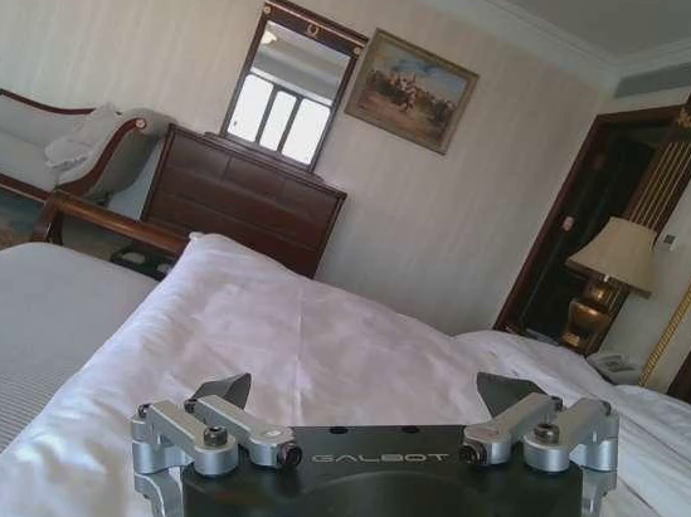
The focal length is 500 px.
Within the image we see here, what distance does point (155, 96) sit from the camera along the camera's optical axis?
3314 millimetres

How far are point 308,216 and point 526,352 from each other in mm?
1756

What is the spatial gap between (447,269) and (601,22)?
6.200ft

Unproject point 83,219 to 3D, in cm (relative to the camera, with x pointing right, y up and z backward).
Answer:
(-85.3, 12.7, -160.3)

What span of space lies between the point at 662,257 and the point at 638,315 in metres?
0.322

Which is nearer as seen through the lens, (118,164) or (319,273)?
(118,164)

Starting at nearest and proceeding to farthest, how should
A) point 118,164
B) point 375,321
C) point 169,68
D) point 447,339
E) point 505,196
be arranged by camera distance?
point 375,321, point 447,339, point 118,164, point 169,68, point 505,196

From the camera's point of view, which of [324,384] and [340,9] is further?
[340,9]

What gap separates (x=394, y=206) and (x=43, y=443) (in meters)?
3.241

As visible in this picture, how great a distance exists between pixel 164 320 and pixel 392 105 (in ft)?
9.495

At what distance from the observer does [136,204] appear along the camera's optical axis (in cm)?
338.5

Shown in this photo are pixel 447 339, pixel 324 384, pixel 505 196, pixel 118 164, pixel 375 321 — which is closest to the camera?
pixel 324 384

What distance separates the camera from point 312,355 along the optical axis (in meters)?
1.007

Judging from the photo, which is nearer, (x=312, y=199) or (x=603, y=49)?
(x=312, y=199)

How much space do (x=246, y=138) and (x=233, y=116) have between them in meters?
0.167

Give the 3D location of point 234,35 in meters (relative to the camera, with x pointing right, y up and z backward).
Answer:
(-0.732, 1.471, -3.292)

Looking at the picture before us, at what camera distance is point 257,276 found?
142.2 cm

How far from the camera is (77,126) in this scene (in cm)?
309.4

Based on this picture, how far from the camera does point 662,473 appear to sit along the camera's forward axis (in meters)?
1.029

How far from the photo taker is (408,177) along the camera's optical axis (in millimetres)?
3609

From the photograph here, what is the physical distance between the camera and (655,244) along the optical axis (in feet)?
8.681

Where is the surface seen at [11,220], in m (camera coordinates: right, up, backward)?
(-1.933, 0.219, -2.835)

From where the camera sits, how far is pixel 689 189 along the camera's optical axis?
258.1 centimetres
